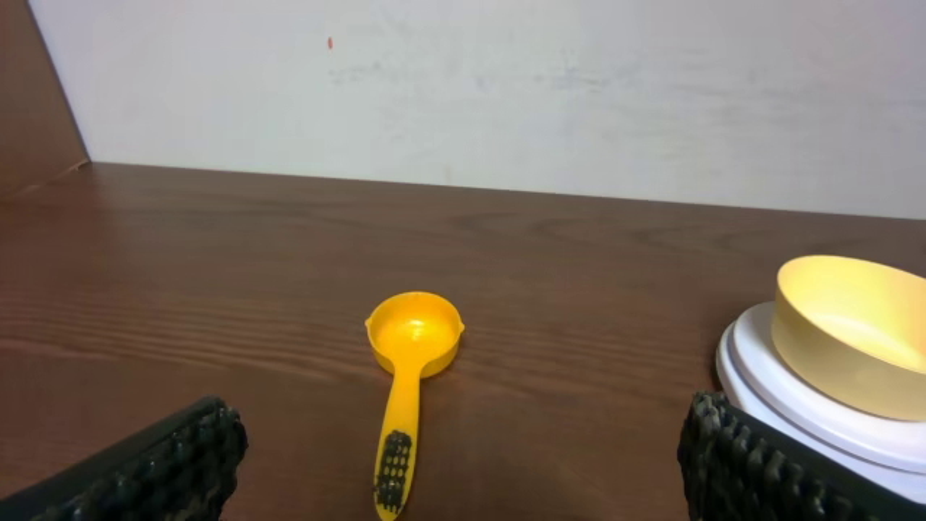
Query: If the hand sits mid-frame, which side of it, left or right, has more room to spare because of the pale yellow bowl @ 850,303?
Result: left
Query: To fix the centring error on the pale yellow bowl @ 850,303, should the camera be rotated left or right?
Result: right
